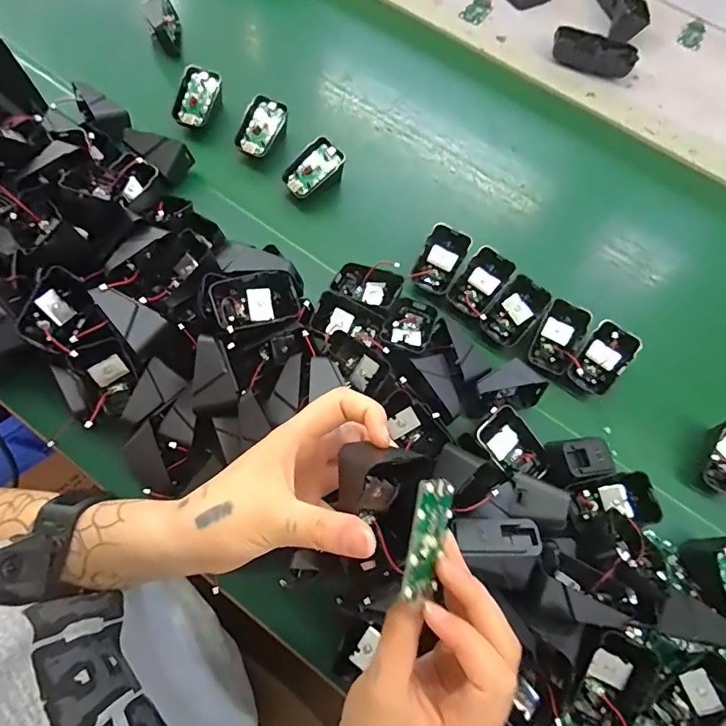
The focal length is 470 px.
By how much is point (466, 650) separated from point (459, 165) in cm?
52.0

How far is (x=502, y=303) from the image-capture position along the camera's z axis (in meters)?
0.48

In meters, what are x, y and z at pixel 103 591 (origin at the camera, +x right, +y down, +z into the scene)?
(-0.160, 0.141, 0.288)

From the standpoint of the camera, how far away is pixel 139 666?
284mm

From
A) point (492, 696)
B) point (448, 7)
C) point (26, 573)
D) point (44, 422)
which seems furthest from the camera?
point (448, 7)

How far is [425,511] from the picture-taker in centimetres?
23.4

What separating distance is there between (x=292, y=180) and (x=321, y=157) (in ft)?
0.14

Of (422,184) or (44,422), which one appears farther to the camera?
(422,184)

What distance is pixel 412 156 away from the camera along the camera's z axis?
1.888ft

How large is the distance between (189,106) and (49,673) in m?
0.56

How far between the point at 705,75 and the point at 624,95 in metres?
0.14

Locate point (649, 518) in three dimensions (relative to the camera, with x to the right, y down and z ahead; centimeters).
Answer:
(23.8, 13.0, 38.8)

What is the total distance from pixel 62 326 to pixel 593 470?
48.0cm

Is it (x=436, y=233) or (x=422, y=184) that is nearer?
(x=436, y=233)

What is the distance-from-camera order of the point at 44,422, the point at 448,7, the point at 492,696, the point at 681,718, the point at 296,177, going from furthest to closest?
the point at 448,7 → the point at 296,177 → the point at 44,422 → the point at 681,718 → the point at 492,696

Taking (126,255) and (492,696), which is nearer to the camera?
(492,696)

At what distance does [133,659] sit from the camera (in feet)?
0.93

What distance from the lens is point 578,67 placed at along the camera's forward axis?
642 millimetres

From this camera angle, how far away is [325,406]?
26.7 cm

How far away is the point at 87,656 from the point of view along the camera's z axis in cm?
24.4

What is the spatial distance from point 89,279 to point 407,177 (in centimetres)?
36.7

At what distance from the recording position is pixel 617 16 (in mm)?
656

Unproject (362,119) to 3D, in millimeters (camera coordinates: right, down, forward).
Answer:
(0, -308, 588)
